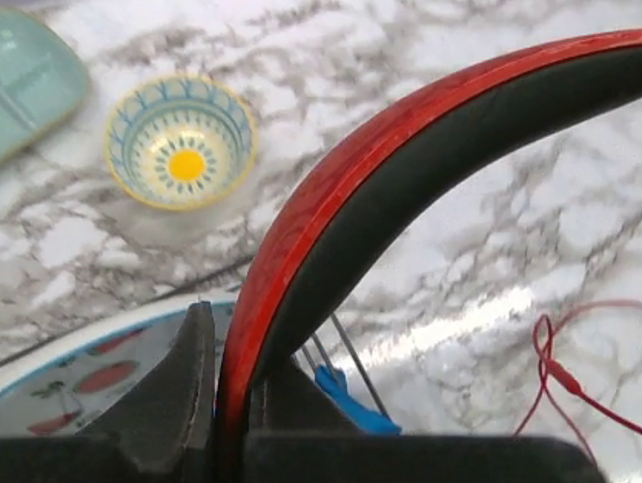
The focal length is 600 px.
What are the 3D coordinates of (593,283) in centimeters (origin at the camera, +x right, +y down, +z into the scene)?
(24.3, 3.8, 55.5)

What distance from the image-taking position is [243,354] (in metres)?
0.10

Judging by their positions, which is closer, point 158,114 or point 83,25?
point 158,114

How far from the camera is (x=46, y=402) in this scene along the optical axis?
0.33m

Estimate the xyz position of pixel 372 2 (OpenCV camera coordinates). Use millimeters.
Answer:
(52, -247, 632)

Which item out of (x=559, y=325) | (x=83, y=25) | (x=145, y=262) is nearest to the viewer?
(x=145, y=262)

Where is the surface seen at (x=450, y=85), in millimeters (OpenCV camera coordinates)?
(21, -26, 102)

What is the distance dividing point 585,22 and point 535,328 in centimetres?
35.0

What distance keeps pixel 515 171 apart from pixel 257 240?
0.26 meters

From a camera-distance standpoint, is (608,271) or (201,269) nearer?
(201,269)

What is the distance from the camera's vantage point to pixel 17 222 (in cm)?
49.2

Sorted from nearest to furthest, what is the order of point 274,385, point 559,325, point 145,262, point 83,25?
point 274,385 → point 145,262 → point 559,325 → point 83,25

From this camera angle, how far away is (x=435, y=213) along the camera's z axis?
21.87 inches

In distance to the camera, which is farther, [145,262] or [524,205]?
[524,205]

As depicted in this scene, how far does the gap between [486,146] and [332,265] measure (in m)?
0.03

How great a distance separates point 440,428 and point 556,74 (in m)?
0.43

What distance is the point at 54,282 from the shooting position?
480 millimetres

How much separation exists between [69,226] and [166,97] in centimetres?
13.8

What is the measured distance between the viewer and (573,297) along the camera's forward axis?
547 millimetres

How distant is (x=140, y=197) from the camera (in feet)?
1.52

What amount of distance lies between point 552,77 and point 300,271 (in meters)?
0.05

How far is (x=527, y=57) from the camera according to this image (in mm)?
102

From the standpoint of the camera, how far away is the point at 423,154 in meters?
0.10
